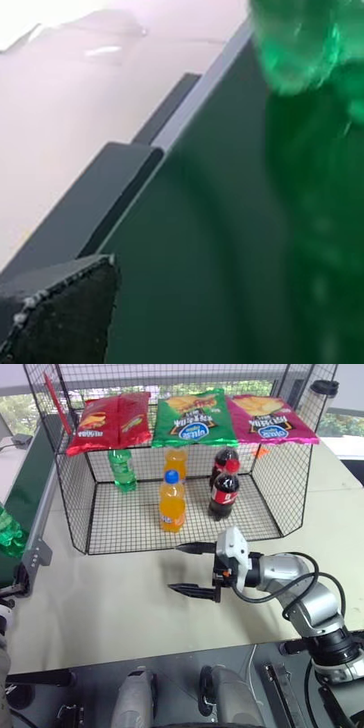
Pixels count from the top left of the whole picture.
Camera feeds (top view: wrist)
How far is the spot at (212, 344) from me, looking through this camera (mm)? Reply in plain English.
Along the camera's viewing axis, the spot at (212, 344) is 129 mm out.

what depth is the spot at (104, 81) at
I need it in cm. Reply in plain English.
Looking through the camera, the spot at (104, 81) is about 38 cm away.

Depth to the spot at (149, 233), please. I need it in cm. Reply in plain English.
The camera is separated from the spot at (149, 233) by 16 cm.

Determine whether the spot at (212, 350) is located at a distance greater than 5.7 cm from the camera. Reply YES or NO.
YES

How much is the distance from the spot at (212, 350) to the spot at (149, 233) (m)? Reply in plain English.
Taking depth into account, the spot at (212, 350) and the spot at (149, 233) are 0.04 m apart.

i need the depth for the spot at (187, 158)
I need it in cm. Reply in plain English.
Measured from the camera, the spot at (187, 158) is 18 cm away.

